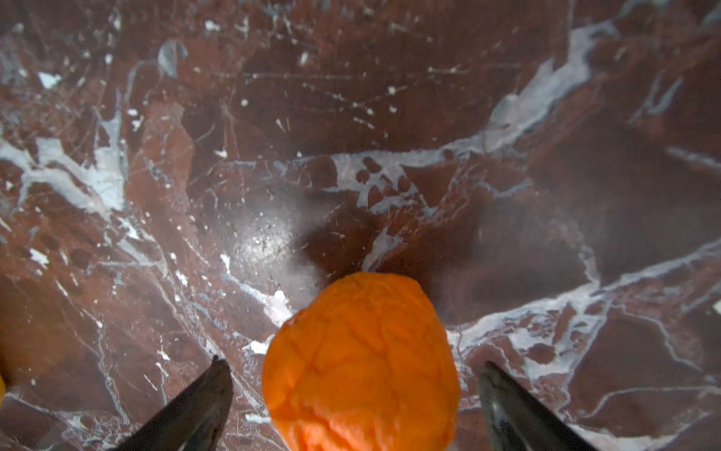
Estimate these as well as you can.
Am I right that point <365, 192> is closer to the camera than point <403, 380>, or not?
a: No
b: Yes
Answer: a
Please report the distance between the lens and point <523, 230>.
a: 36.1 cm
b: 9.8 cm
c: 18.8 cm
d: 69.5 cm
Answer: b
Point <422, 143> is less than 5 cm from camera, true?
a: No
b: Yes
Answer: a
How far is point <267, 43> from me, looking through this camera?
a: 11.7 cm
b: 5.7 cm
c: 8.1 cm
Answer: c
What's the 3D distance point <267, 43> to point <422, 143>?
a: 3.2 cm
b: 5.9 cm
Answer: b
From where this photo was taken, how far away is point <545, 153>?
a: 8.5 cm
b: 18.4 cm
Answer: a
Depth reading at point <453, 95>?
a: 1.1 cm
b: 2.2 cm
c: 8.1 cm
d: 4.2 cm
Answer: c
